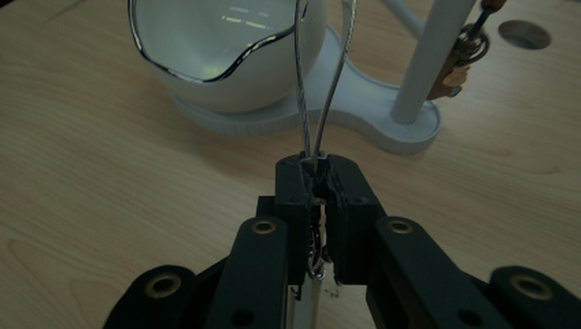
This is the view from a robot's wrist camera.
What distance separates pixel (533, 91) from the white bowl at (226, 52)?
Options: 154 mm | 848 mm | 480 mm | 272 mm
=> 272 mm
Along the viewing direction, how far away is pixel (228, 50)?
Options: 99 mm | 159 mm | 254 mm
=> 254 mm
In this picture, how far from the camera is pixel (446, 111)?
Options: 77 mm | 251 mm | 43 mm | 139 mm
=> 251 mm
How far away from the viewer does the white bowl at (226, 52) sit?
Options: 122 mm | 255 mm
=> 255 mm
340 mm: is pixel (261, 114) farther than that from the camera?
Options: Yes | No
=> No
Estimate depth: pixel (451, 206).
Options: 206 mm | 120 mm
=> 206 mm
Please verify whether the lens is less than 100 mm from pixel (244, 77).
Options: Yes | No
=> No
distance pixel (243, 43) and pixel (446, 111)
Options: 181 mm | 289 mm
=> 181 mm
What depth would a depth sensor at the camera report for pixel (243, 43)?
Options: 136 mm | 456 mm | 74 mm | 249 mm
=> 249 mm
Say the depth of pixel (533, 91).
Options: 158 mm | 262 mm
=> 262 mm
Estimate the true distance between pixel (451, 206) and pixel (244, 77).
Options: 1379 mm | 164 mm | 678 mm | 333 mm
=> 164 mm
